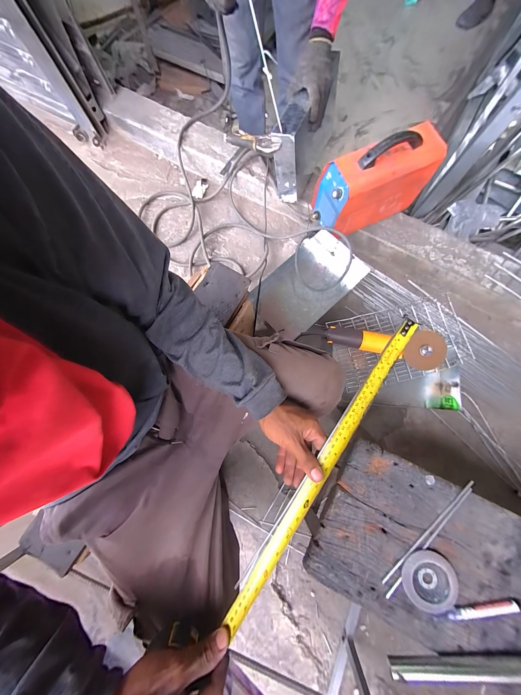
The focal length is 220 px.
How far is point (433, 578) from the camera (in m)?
0.346
